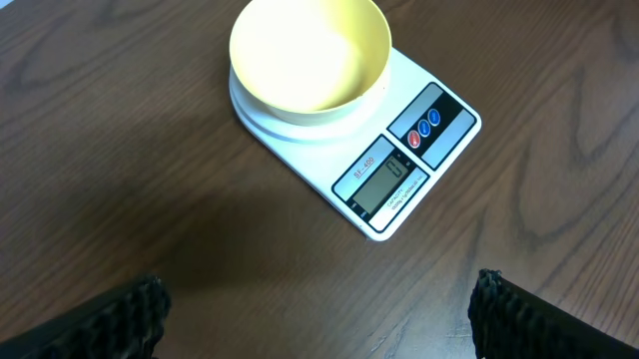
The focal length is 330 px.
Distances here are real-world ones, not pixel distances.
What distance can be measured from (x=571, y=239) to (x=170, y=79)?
398mm

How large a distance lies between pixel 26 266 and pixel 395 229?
306 millimetres

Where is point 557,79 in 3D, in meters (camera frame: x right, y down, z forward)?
(0.237, -0.101, 0.322)

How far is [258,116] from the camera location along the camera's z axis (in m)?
0.268

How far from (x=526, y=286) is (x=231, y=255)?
0.242m

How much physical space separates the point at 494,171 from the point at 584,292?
4.64 inches

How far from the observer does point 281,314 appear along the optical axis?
25.3 cm

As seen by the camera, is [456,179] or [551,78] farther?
[551,78]

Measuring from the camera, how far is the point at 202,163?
29.5 cm

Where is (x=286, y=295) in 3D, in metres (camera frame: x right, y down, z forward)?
(-0.029, 0.092, 0.258)

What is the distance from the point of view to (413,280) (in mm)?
261

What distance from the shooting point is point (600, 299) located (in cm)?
25.6

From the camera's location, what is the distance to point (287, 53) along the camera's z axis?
273 mm

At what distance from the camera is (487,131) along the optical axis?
0.304m

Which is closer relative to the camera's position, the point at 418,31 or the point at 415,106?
the point at 415,106

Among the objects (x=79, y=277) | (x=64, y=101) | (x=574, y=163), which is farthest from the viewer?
(x=64, y=101)

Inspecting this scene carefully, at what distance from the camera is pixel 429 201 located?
28.2cm
